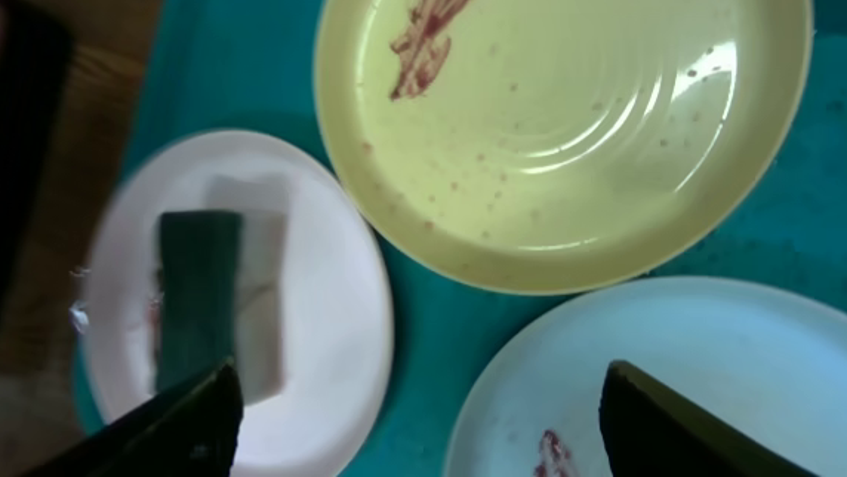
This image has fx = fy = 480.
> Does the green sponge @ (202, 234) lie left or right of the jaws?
left
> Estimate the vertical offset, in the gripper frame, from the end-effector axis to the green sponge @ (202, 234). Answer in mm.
down: 36 mm
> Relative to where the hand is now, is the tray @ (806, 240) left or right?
right
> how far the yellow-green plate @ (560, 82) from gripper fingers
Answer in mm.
158 mm
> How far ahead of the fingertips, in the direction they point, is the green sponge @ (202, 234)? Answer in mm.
132 mm
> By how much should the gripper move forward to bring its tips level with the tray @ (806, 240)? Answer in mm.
89 mm
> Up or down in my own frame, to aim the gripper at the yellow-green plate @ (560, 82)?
up
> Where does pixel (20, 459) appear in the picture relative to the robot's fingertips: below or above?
below
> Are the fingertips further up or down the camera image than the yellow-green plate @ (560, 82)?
down
